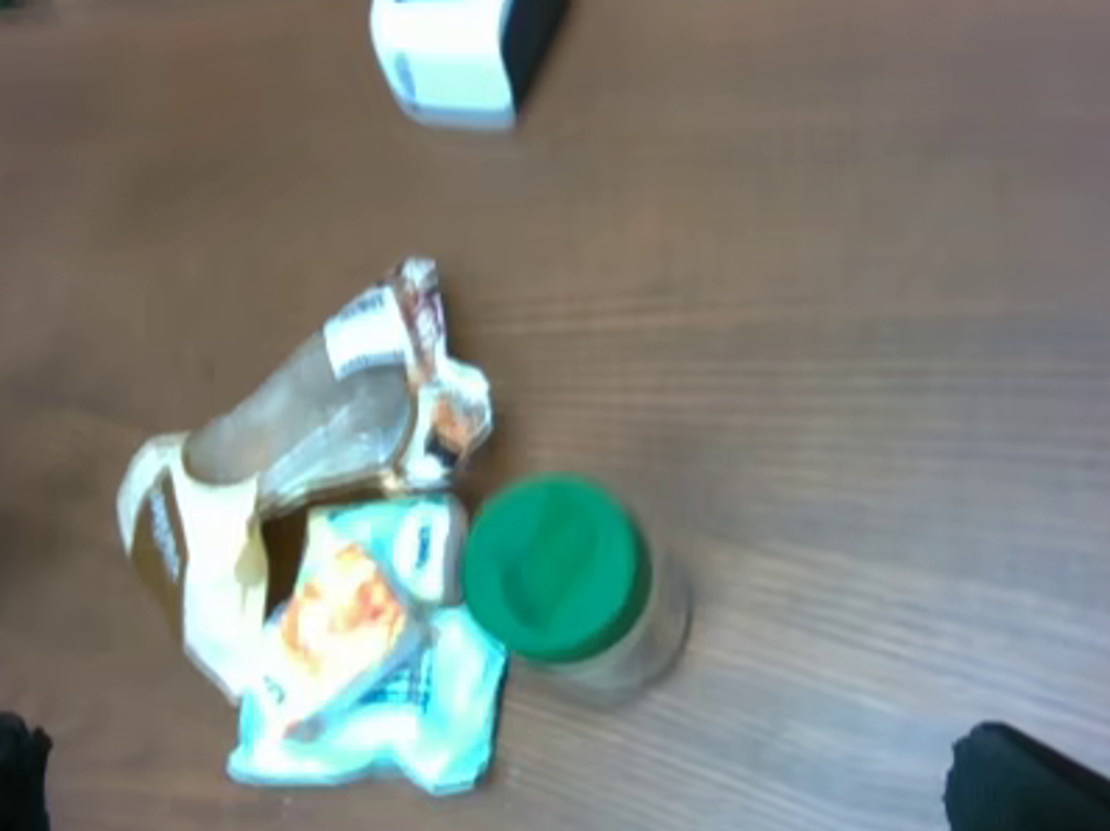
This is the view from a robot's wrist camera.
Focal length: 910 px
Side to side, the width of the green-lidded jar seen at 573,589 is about 5.9 centimeters.
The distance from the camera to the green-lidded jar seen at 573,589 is 30.7 centimeters.
